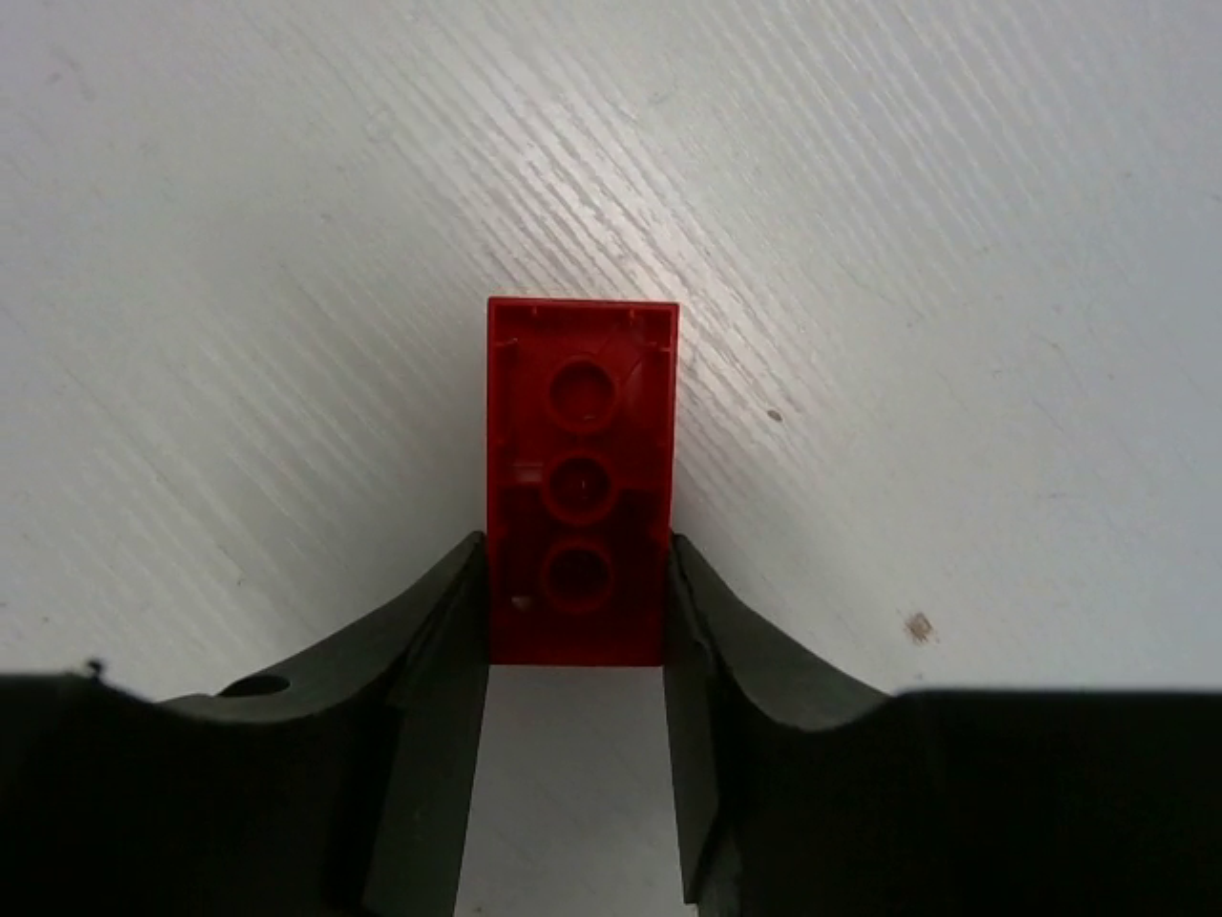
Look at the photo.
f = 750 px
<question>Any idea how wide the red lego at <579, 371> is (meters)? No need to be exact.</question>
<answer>0.03 m</answer>
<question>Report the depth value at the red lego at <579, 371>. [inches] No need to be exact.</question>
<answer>5 in</answer>
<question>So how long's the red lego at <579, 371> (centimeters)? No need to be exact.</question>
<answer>6 cm</answer>
